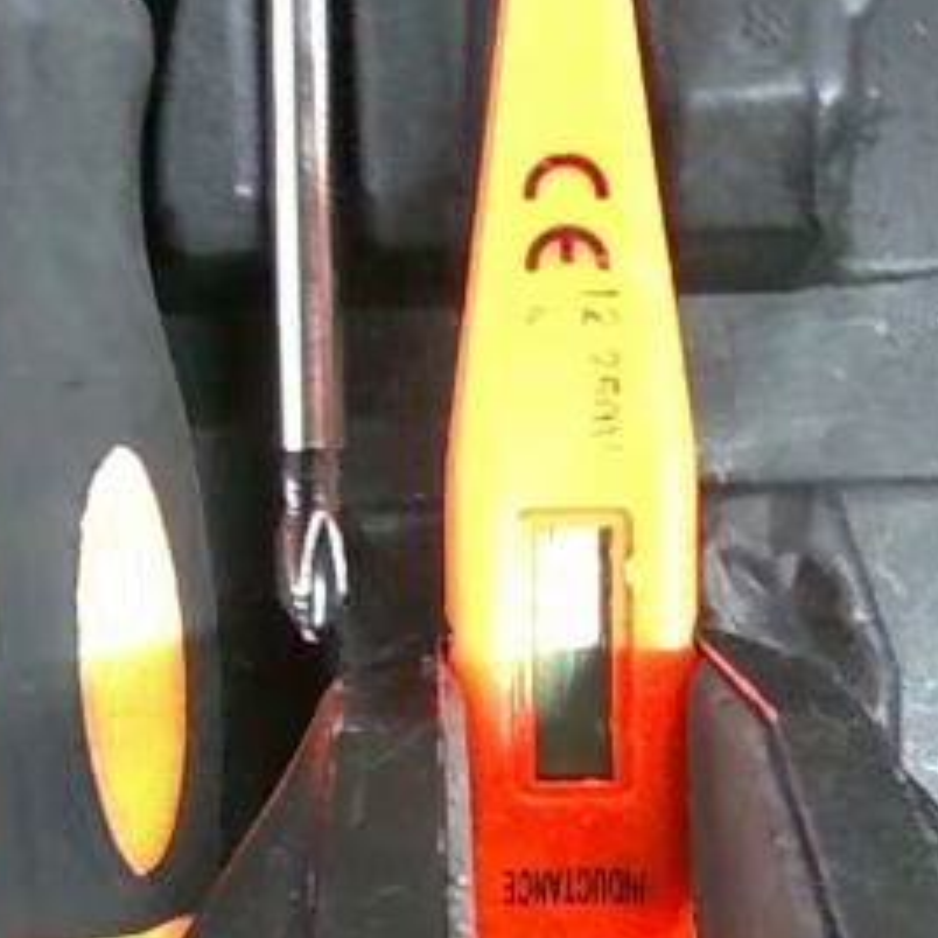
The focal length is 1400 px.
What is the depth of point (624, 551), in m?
0.091
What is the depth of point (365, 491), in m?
0.111
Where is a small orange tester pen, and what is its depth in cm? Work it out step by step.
Position in the image: (575, 432)
Edges: (449, 535), (694, 535)
Span in the image = 694 − 449 = 245 px
Real span ≈ 1.6 cm
Depth = focal length × real span / span in the image = 1400 × 1.6 / 245 = 9.1 cm
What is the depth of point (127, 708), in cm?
10.0
